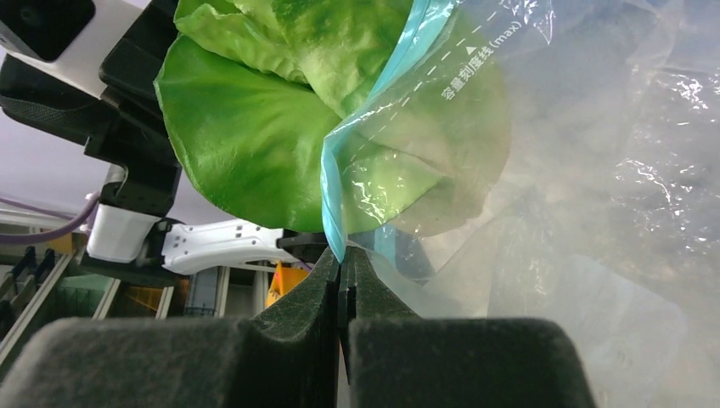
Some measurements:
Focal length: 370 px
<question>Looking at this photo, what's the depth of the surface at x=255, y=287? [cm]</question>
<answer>275.0 centimetres</answer>
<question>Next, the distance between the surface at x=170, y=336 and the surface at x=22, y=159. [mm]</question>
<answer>817 millimetres</answer>
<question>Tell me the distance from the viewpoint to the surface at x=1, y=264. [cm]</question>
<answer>226.5 centimetres</answer>
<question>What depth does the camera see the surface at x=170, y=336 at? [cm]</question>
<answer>3.3 centimetres</answer>
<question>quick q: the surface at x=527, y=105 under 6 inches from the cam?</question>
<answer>No</answer>
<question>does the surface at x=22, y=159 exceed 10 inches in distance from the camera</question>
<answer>Yes</answer>
